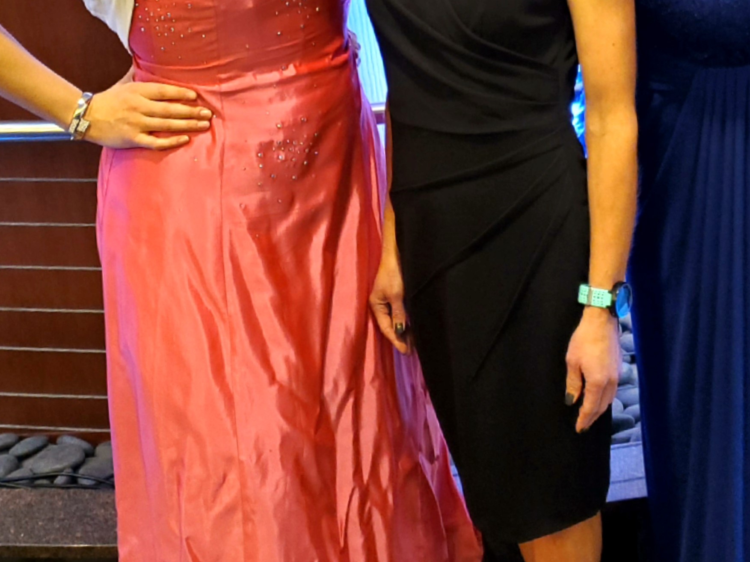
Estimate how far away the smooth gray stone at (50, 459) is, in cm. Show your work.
Edges: (24, 466), (86, 449)
Actual span ≈ 14.4 cm
Span in the image = sqrt((86 - 24)^2 + (466 - 449)^2) = 64 px
Focal length ≈ 1130 px
Distance = focal length * actual span / span in the image = 1130 * 14.4 / 64 = 254.2 cm
